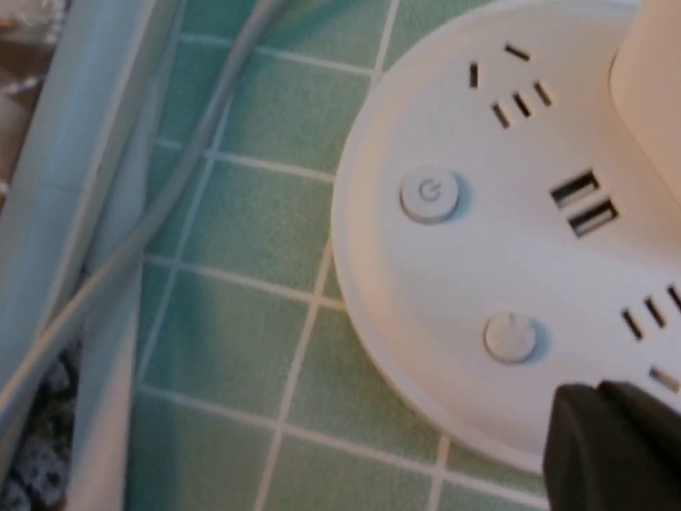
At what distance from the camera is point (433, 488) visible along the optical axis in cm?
18.0

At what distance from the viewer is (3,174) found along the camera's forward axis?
7.03 inches

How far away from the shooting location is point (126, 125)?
0.663 ft

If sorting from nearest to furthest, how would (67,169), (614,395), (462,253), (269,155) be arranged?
(614,395)
(462,253)
(67,169)
(269,155)

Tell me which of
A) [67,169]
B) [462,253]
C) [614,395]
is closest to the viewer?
[614,395]

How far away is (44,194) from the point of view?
0.601 feet

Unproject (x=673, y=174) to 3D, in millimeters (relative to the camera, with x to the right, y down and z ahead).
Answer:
(80, -19, 155)

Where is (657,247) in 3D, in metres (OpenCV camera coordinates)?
(0.079, -0.002, 0.160)

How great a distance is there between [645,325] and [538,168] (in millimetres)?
47

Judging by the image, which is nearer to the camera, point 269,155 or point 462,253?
point 462,253

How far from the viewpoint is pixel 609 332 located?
0.156 m

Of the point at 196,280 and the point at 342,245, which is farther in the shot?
the point at 196,280

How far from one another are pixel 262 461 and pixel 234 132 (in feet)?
0.347

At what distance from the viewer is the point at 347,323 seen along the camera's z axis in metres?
0.195

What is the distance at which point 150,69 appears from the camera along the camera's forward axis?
0.212 meters

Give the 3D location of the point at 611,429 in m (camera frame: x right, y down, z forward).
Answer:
(0.042, 0.027, 0.100)

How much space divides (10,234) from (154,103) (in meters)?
0.065

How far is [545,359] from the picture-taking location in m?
0.156

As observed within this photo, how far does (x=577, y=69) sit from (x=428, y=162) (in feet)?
0.157

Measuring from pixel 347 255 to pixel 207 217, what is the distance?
2.31 inches

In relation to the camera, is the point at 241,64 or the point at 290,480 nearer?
the point at 290,480

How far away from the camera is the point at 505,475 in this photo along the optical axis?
0.179 metres

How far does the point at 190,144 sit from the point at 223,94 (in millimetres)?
21
